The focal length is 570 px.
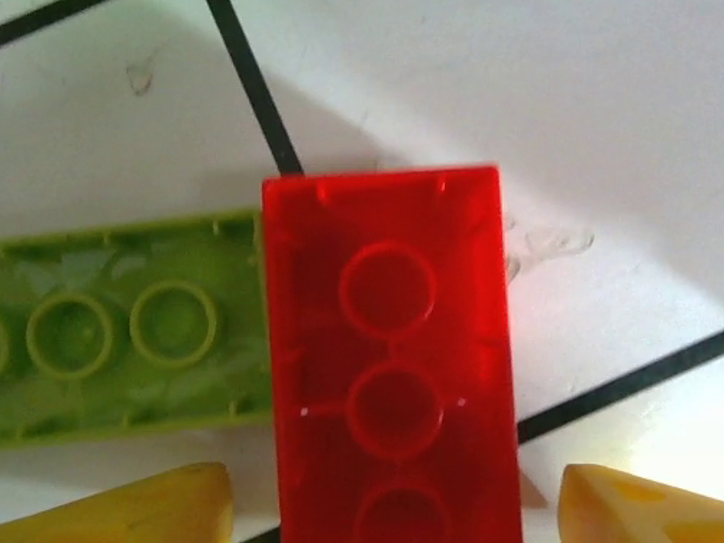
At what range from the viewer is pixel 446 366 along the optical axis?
0.084 m

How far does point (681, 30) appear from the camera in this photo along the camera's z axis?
0.319 feet

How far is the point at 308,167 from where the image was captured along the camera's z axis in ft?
0.326

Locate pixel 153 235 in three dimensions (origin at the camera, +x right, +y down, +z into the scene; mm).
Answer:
(-35, -6, 98)

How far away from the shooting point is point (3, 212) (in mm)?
101

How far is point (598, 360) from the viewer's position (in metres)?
0.095

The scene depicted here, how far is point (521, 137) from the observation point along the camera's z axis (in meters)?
0.098

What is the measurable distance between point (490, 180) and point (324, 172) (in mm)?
31

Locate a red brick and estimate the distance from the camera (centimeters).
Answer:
(395,396), 8.3 centimeters

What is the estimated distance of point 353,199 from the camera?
0.269ft

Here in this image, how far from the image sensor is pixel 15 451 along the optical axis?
9.9cm

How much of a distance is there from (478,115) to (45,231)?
7.8 cm

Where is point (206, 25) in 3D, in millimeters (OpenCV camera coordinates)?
(-27, -43, 102)

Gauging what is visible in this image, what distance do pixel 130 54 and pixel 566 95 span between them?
77mm

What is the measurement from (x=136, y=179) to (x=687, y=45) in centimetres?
9.9
